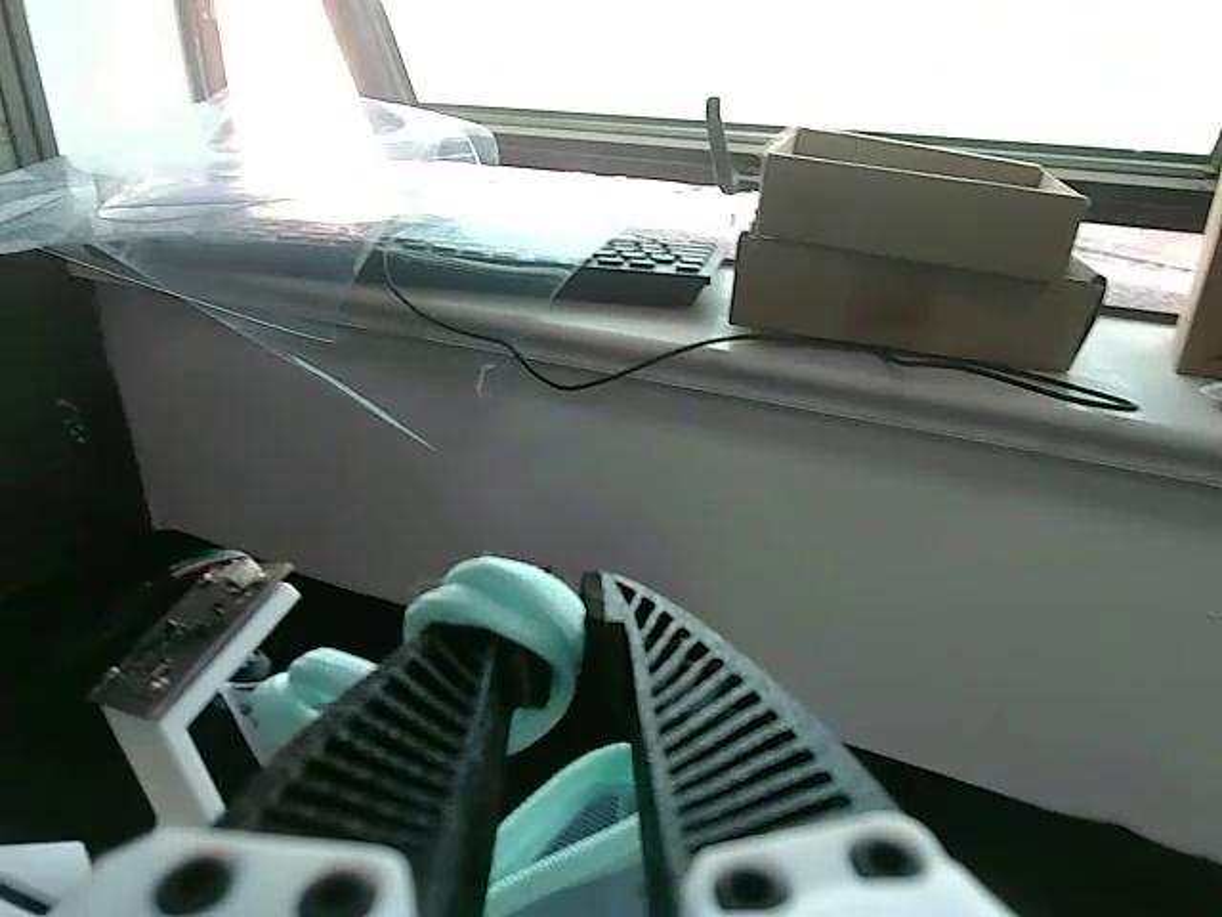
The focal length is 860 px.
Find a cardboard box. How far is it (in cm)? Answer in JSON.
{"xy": [854, 191], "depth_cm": 42.7}
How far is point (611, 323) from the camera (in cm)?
47.5
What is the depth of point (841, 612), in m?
0.500
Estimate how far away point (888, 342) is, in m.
0.458
